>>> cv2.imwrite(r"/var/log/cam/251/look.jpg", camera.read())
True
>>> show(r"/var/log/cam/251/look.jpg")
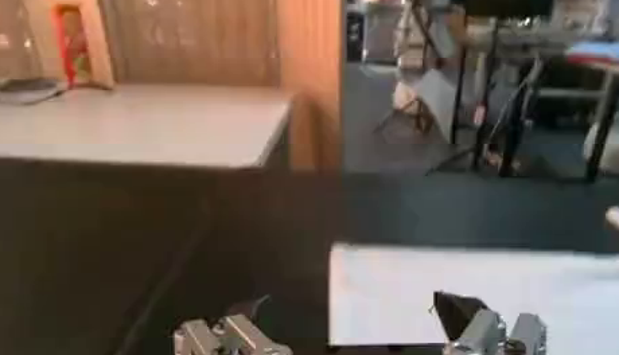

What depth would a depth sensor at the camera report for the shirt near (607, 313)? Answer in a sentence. The shirt near (607, 313) sits 0.39 m from the camera.
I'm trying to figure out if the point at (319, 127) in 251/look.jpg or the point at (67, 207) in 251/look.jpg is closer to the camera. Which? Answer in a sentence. Looking at the point at (319, 127) in 251/look.jpg and the point at (67, 207) in 251/look.jpg, the camera sits closer to the point at (67, 207) in 251/look.jpg.
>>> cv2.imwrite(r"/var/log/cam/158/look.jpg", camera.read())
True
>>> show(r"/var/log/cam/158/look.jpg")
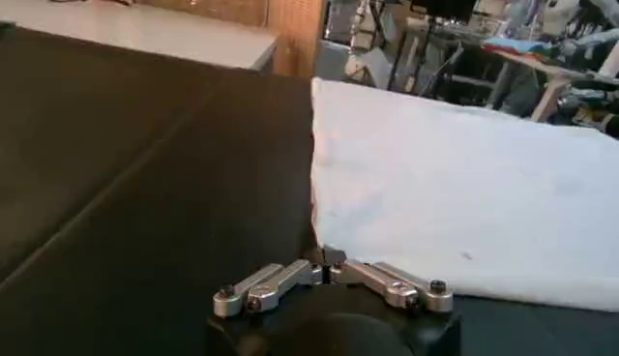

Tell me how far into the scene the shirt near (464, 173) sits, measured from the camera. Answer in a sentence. In camera coordinates, the shirt near (464, 173) has a depth of 0.39 m.
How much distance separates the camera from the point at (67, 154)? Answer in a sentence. Looking through the camera, the point at (67, 154) is about 0.29 m away.
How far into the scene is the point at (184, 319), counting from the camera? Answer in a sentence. The point at (184, 319) lies at roughly 0.17 m from the camera.
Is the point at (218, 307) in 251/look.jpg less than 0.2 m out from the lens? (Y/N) N
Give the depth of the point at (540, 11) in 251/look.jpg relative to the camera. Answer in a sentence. Looking through the camera, the point at (540, 11) in 251/look.jpg is about 3.72 m away.
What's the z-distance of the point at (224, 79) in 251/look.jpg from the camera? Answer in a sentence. The scene depth at the point at (224, 79) in 251/look.jpg is 1.51 m.
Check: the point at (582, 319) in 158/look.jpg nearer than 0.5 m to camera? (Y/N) Y
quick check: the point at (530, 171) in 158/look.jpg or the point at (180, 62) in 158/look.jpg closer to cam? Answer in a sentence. Of the two, the point at (530, 171) in 158/look.jpg and the point at (180, 62) in 158/look.jpg, the one nearest the camera is the point at (530, 171) in 158/look.jpg.
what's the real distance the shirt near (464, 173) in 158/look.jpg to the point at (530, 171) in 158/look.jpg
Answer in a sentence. The shirt near (464, 173) in 158/look.jpg and the point at (530, 171) in 158/look.jpg sit about 0.12 m from each other.
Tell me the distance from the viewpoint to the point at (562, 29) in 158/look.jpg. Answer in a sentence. The estimated depth of the point at (562, 29) in 158/look.jpg from the camera is 2.46 m.
